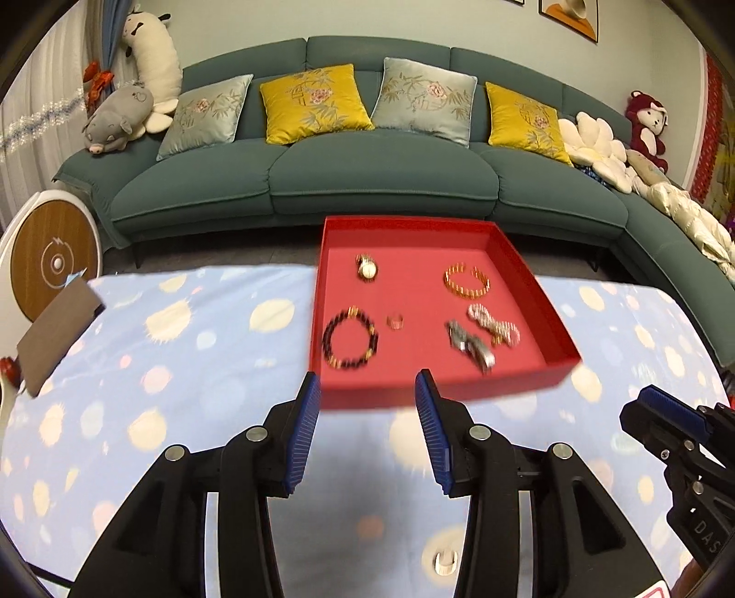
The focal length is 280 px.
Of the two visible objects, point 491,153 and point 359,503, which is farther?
point 491,153

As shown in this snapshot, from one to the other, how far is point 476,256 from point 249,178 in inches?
27.24

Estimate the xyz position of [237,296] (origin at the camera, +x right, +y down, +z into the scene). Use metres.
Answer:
(-0.157, -0.016, 0.315)

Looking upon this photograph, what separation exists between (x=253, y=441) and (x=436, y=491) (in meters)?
0.17

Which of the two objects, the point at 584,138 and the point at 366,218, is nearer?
the point at 366,218

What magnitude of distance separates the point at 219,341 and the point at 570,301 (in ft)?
1.48

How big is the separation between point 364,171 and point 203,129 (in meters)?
0.77

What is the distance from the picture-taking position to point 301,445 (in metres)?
0.08

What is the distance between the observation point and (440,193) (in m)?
0.77

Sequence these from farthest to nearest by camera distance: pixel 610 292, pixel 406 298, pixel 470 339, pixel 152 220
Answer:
pixel 152 220 > pixel 610 292 > pixel 406 298 > pixel 470 339

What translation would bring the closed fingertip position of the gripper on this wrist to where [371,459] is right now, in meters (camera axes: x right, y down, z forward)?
(0.002, 0.081, 0.067)

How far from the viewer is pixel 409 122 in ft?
3.15

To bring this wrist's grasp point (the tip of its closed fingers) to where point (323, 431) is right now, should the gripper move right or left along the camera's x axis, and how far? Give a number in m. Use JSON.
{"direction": "left", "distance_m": 0.037}

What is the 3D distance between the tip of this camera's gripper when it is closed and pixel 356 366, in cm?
12.6

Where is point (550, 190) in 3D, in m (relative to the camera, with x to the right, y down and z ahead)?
(0.615, -0.402, 0.765)

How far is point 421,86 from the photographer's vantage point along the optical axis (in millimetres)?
889

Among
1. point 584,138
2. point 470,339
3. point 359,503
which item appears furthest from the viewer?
point 584,138

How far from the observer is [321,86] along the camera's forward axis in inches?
34.85

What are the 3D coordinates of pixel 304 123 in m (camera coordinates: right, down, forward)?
(-0.244, -0.701, 0.894)

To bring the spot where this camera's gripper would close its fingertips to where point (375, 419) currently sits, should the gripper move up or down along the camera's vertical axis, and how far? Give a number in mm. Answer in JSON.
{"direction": "down", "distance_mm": 56}

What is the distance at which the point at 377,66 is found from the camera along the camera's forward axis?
97.6cm

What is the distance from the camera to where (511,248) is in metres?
0.33

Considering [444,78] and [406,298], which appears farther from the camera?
[444,78]

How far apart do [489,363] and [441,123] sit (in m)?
1.07

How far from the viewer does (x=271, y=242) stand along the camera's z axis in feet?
3.59

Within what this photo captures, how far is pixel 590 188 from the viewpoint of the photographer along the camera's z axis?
0.79 m

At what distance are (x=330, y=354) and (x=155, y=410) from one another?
187mm
